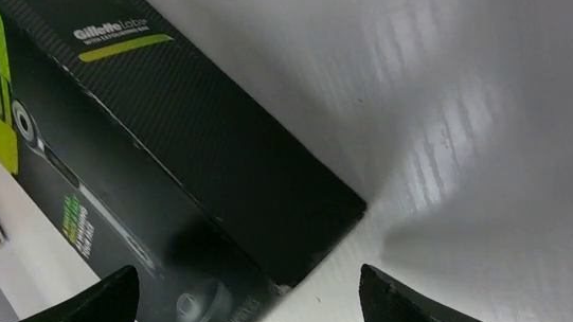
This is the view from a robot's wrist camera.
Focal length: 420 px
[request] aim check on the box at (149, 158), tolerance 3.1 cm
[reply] No
